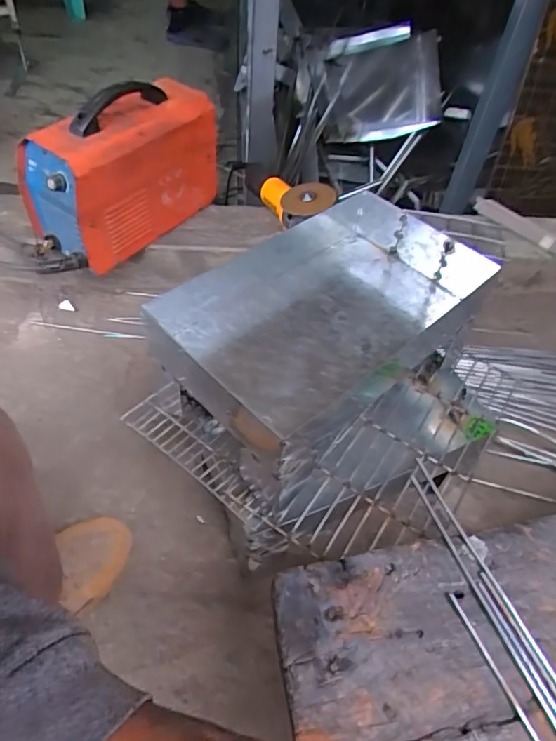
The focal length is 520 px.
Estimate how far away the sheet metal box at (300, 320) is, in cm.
61.7
